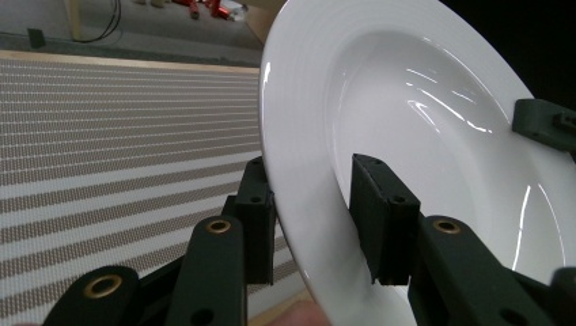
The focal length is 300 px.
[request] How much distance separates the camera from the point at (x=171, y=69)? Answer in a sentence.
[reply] From the viewpoint of this photo, the point at (x=171, y=69) is 0.369 metres away.
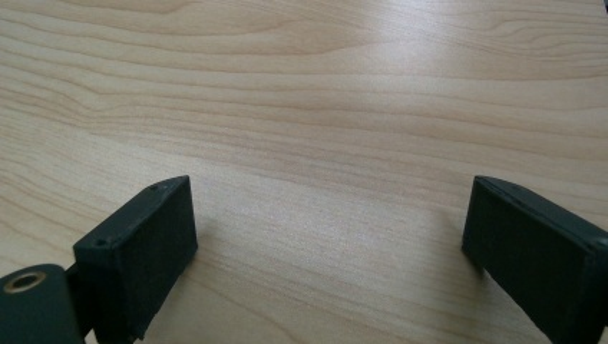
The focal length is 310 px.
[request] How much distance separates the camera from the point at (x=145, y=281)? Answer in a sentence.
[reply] From the viewpoint of this photo, the point at (x=145, y=281) is 0.065 metres away.
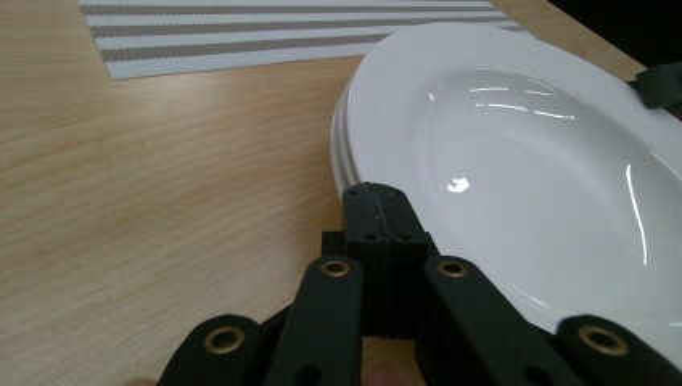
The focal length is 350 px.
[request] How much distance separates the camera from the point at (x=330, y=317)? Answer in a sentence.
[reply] From the viewpoint of this photo, the point at (x=330, y=317) is 0.059 metres away.
